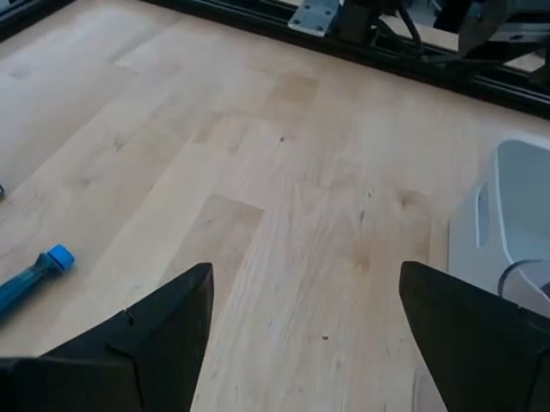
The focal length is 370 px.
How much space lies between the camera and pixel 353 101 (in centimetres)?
43.1

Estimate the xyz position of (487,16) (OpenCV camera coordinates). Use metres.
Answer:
(0.110, -0.098, 0.192)

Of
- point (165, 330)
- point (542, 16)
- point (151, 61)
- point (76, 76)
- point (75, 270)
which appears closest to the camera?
point (165, 330)

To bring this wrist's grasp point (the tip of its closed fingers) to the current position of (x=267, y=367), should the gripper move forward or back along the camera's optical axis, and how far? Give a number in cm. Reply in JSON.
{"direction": "forward", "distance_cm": 12.2}

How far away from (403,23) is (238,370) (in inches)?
19.95

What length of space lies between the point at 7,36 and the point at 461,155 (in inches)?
20.47

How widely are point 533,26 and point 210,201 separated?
236mm

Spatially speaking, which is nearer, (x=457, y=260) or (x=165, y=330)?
(x=165, y=330)

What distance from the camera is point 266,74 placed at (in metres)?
0.44

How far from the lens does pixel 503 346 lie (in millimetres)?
65

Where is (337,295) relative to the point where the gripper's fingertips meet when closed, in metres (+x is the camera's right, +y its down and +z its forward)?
(0.036, 0.045, 0.161)

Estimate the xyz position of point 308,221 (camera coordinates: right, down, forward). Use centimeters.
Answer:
(2.8, 1.3, 31.1)

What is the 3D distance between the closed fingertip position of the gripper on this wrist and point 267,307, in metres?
0.16

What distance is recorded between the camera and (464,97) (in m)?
0.47

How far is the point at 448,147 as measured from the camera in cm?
40.2

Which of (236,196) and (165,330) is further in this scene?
(236,196)

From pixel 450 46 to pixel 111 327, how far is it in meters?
0.59

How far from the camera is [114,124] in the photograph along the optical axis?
1.150ft

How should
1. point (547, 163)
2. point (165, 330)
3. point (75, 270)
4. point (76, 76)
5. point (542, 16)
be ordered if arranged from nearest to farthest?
point (165, 330) → point (542, 16) → point (75, 270) → point (547, 163) → point (76, 76)

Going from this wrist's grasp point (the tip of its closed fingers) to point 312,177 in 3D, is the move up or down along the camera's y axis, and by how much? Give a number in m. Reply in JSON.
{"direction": "up", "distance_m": 0.046}

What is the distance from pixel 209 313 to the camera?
0.10 meters

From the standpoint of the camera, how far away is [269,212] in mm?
311

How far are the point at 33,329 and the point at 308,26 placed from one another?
44.8cm

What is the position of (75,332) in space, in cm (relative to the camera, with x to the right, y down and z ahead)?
(-12.5, 7.9, 22.8)

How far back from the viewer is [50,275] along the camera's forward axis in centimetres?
24.2

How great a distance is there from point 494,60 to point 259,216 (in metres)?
0.19

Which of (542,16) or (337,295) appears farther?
(337,295)
